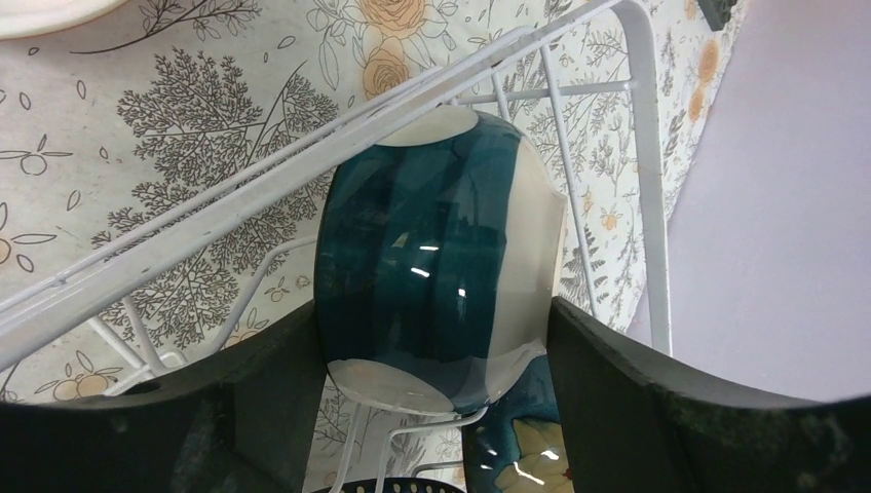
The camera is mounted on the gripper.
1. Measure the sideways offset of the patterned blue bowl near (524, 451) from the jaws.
right by 3.6 cm
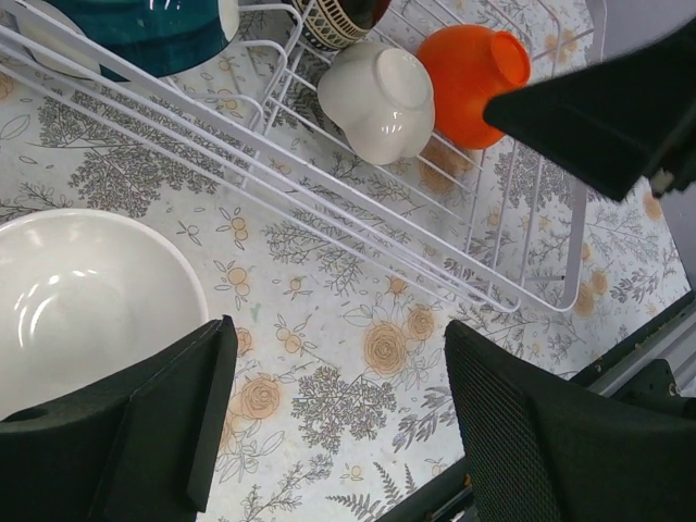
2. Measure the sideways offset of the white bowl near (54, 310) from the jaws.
left by 16.0 cm
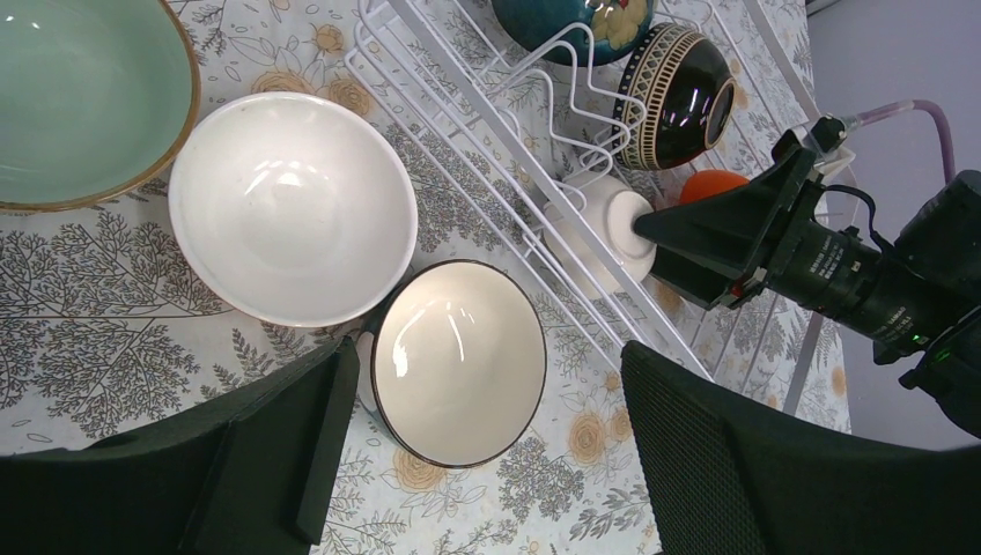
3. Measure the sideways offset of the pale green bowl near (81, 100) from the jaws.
left by 20.0 cm
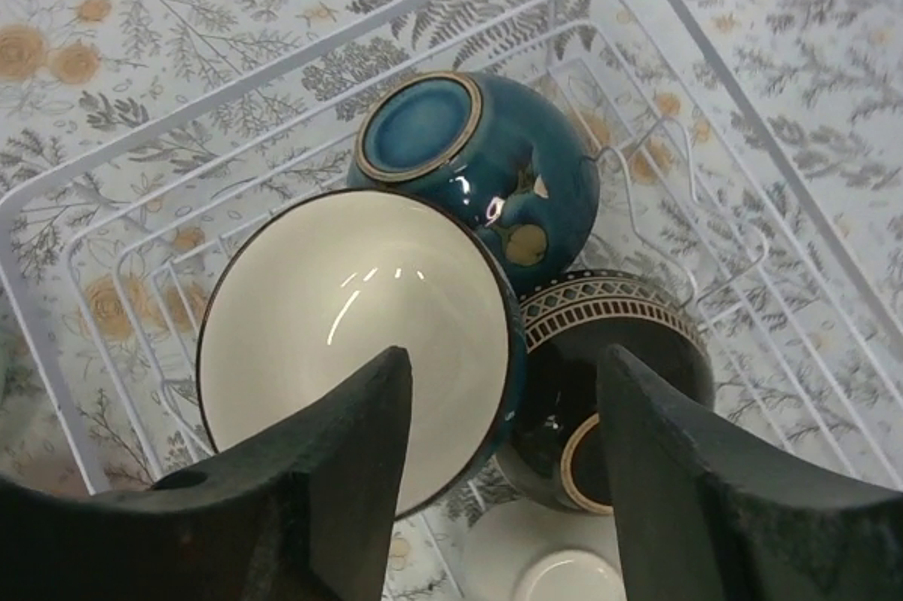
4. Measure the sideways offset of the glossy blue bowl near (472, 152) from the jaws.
left by 1.3 cm
